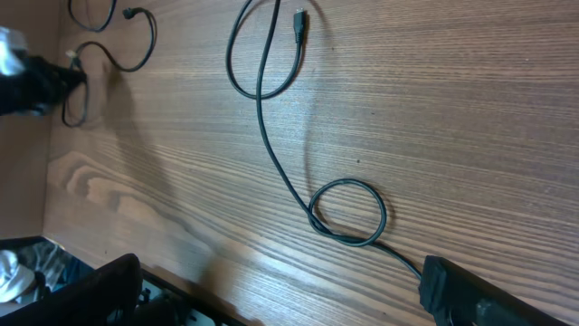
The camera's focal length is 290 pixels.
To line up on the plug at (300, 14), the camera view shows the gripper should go up.
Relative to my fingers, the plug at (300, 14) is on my right.
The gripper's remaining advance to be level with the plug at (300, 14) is 342 mm.
